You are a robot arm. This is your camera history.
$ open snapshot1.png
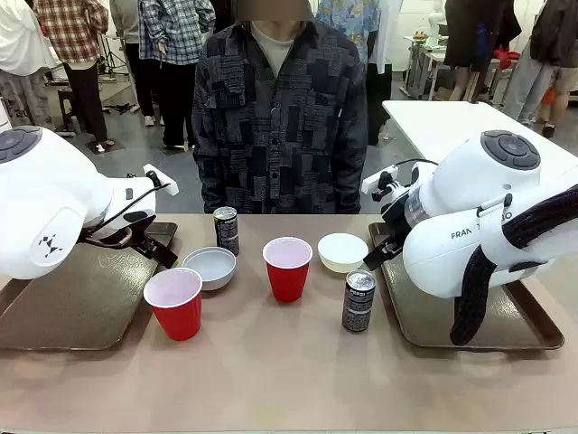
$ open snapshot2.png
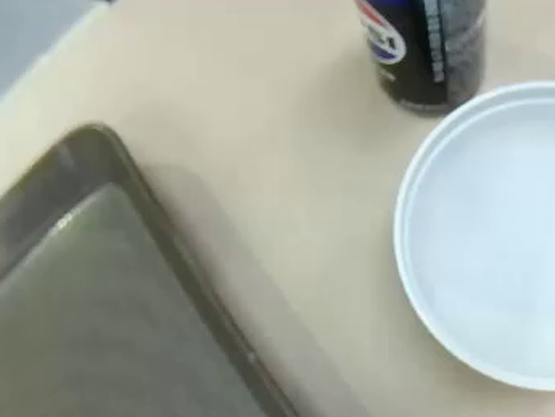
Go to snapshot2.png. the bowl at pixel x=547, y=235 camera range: 23 cm
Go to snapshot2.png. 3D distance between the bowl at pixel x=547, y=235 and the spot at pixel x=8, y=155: 30 cm
